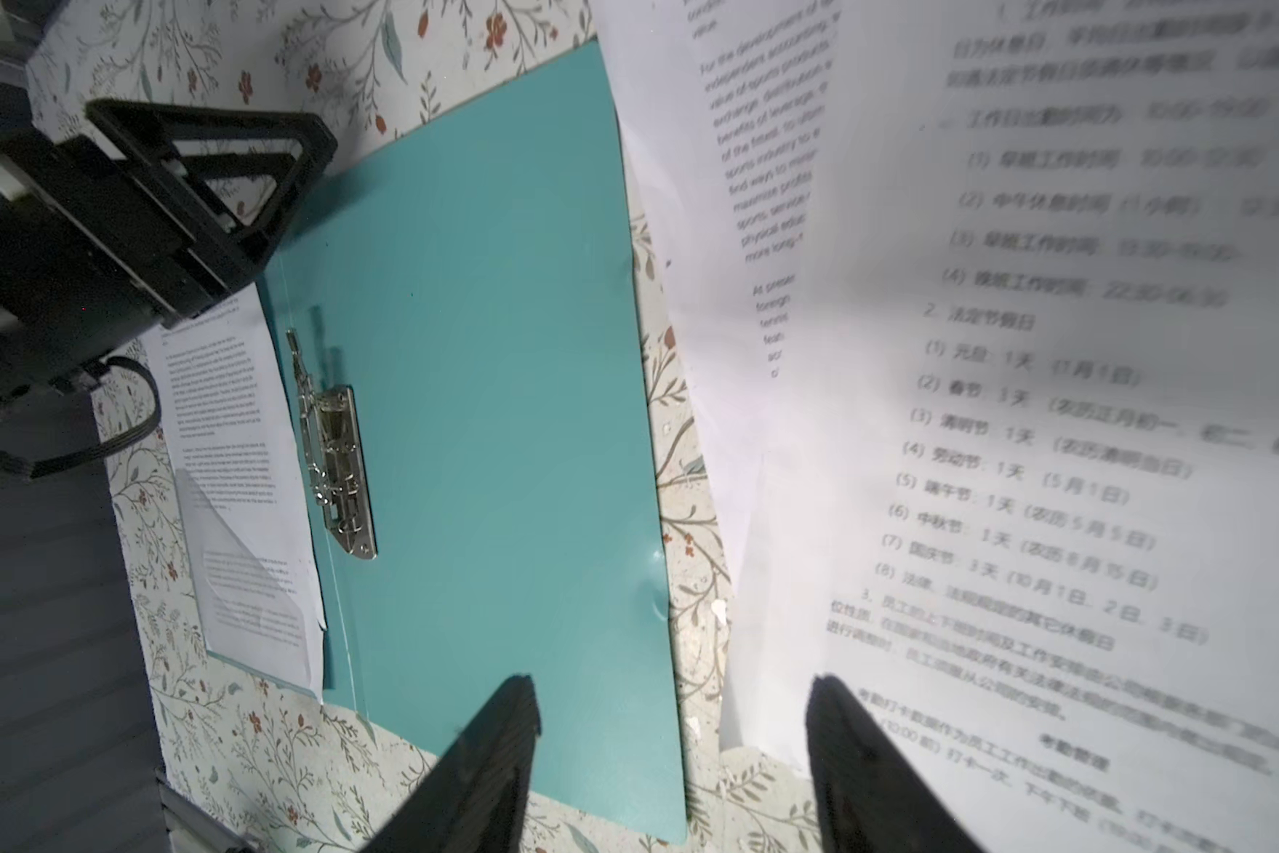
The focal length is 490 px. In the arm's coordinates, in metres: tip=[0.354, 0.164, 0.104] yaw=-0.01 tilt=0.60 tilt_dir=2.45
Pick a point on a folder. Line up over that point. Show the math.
Folder: pixel (448, 283)
Spot straight below the gripper: (789, 550)
Error right in the picture: about -0.168 m
Error up in the picture: about 0.100 m
Picture right, in the arm's axes = (cos(yaw), sin(yaw)) = (cos(-0.01), sin(-0.01)) = (1.000, -0.010)
Picture up, in the arm's axes = (-sin(yaw), cos(yaw)) = (0.010, 1.000)
Move = error right * picture right + error up * picture up = -0.168 * (1.000, -0.010) + 0.100 * (0.010, 1.000) = (-0.167, 0.102) m
New position = tip + move = (0.354, 0.164) + (-0.167, 0.102) = (0.187, 0.266) m
Length of the move = sqrt((-0.167)^2 + 0.102^2) = 0.196 m
Lined up to begin with (within 0.02 m)? 0.196 >= 0.02, so no
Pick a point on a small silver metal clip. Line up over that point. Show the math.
Small silver metal clip: pixel (327, 407)
Spot straight below the gripper: (789, 550)
Error right in the picture: about -0.282 m
Error up in the picture: about 0.039 m
Picture right, in the arm's axes = (cos(yaw), sin(yaw)) = (cos(-0.01), sin(-0.01)) = (1.000, -0.010)
Picture up, in the arm's axes = (-sin(yaw), cos(yaw)) = (0.010, 1.000)
Move = error right * picture right + error up * picture up = -0.282 * (1.000, -0.010) + 0.039 * (0.010, 1.000) = (-0.282, 0.042) m
New position = tip + move = (0.354, 0.164) + (-0.282, 0.042) = (0.072, 0.206) m
Length of the move = sqrt((-0.282)^2 + 0.042^2) = 0.285 m
Lined up to begin with (within 0.02 m)? 0.285 >= 0.02, so no
